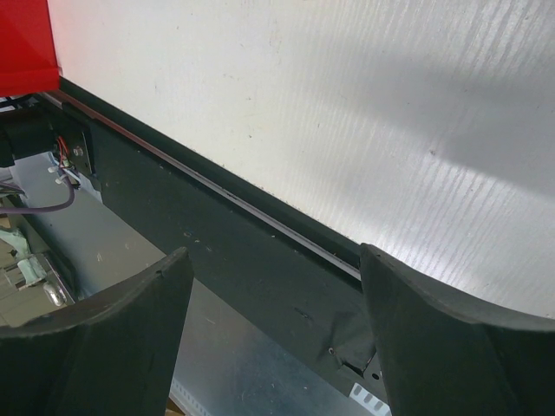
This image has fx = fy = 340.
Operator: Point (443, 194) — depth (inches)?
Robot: 7.6 inches
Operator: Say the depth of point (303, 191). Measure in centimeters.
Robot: 25.5 centimeters
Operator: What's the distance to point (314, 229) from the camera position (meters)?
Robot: 0.267 meters
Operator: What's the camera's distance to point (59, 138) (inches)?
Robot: 17.9 inches
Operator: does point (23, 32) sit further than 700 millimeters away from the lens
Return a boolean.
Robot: false
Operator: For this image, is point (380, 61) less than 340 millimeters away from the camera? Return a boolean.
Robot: true
